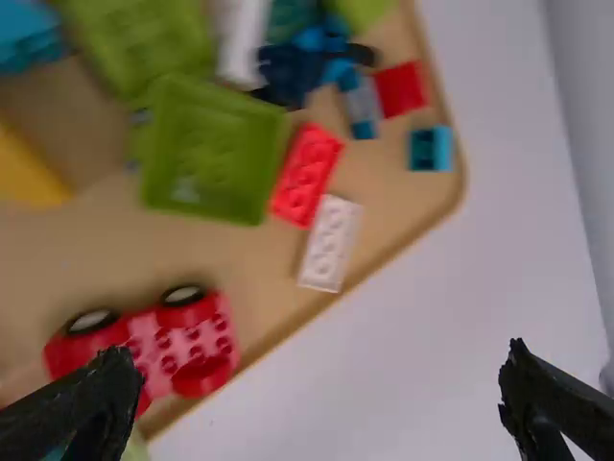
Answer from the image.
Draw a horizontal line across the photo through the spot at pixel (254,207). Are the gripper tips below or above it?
The gripper tips appear below the spot at pixel (254,207) in the photo.
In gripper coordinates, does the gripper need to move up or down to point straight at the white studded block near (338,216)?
Go down.
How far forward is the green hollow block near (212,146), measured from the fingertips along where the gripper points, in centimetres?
13.3 centimetres or so.
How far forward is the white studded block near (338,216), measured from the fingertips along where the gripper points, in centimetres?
17.2 centimetres or so.
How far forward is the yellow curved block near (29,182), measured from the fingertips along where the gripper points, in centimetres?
10.0 centimetres or so.
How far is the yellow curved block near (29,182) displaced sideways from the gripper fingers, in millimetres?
137 millimetres left, more or less.
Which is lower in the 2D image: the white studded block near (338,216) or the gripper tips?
In the 2D image, the gripper tips appear lower than the white studded block near (338,216).
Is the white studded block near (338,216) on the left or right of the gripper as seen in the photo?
Should be right.
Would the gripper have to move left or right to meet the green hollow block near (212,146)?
Left, that's it.
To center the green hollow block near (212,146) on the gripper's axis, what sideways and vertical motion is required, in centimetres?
The gripper should go 5.6 centimetres left and 2.6 centimetres up.
